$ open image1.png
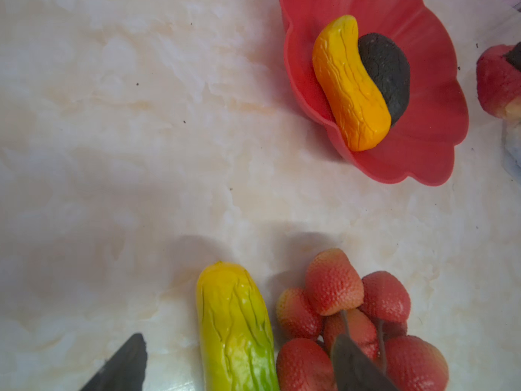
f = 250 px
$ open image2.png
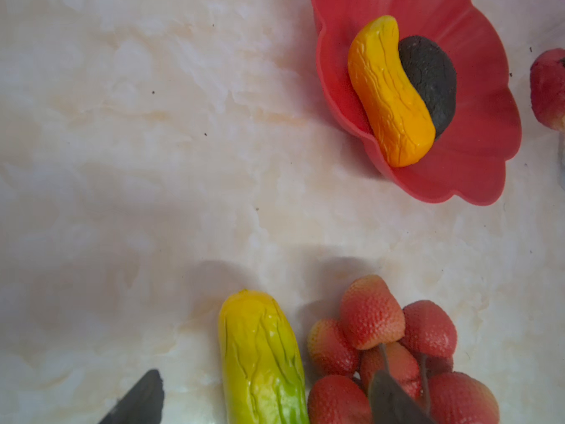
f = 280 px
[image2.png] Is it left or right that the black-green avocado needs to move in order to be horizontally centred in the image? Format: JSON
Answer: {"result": "left"}
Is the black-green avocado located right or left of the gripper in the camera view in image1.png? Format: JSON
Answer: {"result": "right"}
